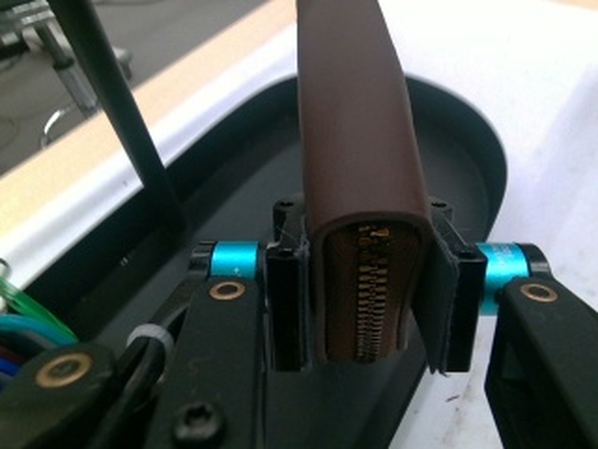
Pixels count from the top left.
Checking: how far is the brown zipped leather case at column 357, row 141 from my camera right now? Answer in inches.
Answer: It's roughly 3.5 in from the lens.
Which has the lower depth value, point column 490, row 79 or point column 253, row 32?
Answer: It's point column 490, row 79.
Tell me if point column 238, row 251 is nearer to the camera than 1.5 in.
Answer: Nope
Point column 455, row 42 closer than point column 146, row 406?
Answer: Nope
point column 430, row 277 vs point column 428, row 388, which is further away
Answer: The farther one is point column 428, row 388.
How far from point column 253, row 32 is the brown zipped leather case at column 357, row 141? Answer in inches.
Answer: Just about 12.3 in.
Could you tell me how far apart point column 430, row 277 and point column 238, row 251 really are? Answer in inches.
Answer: About 1.7 in.
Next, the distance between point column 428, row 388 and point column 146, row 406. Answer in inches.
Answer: Somewhere around 5.2 in.
